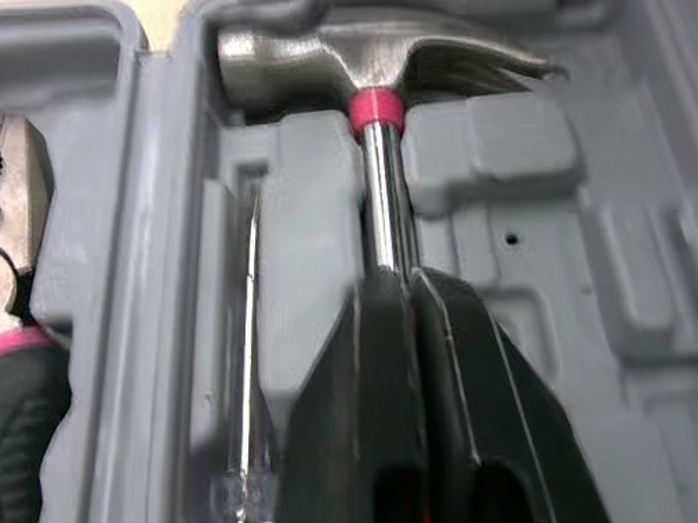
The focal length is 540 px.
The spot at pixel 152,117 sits 11.9 centimeters from the camera.
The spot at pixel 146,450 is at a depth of 8.9 centimeters.
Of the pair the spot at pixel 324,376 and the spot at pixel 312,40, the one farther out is the spot at pixel 312,40.
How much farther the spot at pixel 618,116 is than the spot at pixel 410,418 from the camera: 6.3 centimeters.
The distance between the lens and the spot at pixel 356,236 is 10.5 centimeters.
